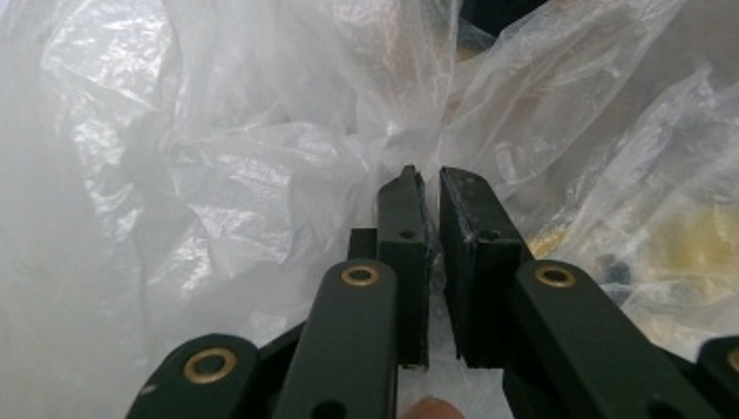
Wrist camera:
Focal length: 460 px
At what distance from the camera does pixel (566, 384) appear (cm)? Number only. 5.8
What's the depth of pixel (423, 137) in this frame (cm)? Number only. 14.3
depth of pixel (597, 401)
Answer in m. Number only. 0.051
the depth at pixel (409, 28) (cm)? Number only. 16.3
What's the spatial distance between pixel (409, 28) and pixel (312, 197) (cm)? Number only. 7.1
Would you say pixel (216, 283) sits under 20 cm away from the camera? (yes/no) Yes
